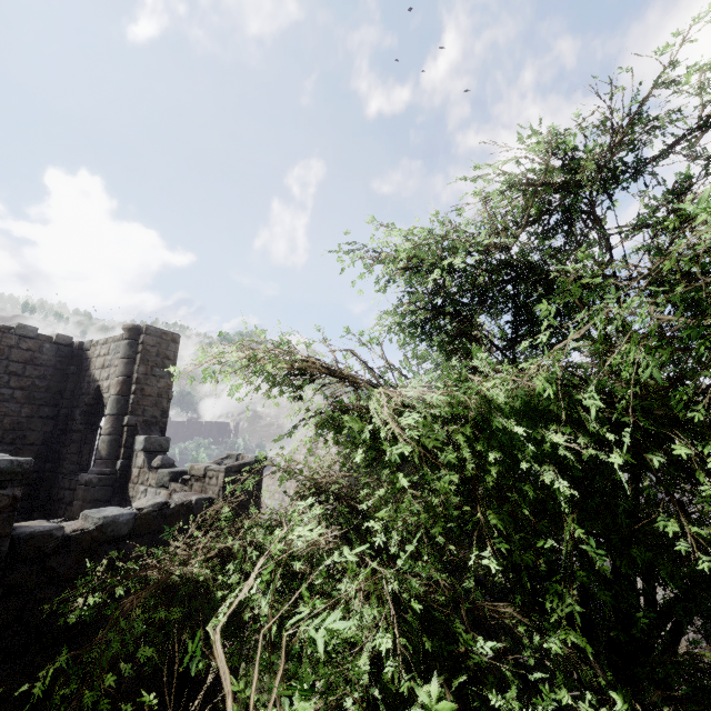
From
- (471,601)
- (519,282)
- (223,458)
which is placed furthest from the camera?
(223,458)

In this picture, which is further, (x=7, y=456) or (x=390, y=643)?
(x=7, y=456)

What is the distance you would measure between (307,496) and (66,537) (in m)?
4.48

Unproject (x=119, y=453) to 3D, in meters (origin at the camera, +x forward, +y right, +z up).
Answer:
(10.97, -7.28, -3.03)

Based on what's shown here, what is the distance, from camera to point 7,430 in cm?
1242

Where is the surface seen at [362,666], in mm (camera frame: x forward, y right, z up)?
(3133, 64, -2736)

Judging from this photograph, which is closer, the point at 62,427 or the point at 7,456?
the point at 7,456

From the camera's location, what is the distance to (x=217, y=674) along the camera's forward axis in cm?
785

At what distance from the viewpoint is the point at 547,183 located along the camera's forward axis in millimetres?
3801

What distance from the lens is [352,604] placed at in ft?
12.6

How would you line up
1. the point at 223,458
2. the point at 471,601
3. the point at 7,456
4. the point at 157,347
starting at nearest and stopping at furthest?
the point at 471,601, the point at 7,456, the point at 223,458, the point at 157,347

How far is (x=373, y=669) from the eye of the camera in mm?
3389

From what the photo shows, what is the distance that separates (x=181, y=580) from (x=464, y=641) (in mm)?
2906

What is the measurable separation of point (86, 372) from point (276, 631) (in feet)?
46.3

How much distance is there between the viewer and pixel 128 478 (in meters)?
10.8

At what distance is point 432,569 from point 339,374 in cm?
283

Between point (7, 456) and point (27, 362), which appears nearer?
point (7, 456)

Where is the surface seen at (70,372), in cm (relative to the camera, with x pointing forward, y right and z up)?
(1380, -1107, -67)

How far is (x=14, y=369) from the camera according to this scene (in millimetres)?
12727

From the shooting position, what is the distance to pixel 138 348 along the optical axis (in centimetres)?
1176

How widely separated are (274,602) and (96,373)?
12.9 metres

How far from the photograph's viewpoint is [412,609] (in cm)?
382

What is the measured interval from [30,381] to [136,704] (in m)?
11.5
